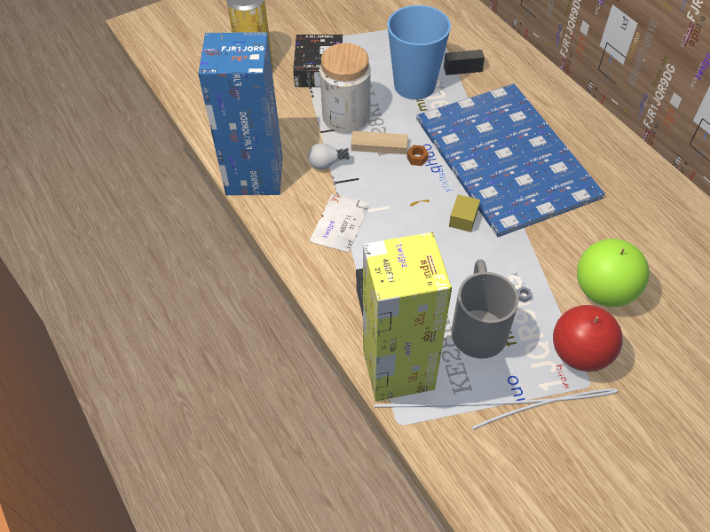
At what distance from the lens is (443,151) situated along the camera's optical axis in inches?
41.95

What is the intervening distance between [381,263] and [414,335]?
89mm

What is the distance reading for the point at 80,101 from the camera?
6.974ft

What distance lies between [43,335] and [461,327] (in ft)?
3.43

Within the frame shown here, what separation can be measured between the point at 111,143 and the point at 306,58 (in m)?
1.05

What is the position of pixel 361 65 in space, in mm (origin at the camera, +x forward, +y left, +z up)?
(1019, -9, 267)

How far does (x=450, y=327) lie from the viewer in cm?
91.2

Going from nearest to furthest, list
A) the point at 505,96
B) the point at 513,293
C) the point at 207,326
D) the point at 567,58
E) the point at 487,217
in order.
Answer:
the point at 513,293 → the point at 487,217 → the point at 505,96 → the point at 567,58 → the point at 207,326

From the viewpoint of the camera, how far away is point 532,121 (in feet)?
3.60

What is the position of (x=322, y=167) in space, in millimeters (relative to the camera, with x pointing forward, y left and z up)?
(1042, 44, 135)

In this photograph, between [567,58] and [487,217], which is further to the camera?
[567,58]

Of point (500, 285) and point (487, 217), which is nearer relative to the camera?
point (500, 285)

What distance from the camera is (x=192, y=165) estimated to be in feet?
6.50

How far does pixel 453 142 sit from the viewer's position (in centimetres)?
107.5

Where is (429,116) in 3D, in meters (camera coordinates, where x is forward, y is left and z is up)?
(1.105, -0.107, 0.216)

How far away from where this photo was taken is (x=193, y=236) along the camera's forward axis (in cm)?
184.9

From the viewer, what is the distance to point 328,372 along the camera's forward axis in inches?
64.27

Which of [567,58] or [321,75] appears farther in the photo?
[567,58]

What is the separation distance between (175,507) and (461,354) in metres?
0.83

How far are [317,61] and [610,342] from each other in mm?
599

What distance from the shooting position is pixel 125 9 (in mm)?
2362

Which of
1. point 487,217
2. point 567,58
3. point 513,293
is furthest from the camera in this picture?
point 567,58

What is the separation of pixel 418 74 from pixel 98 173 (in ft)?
3.79
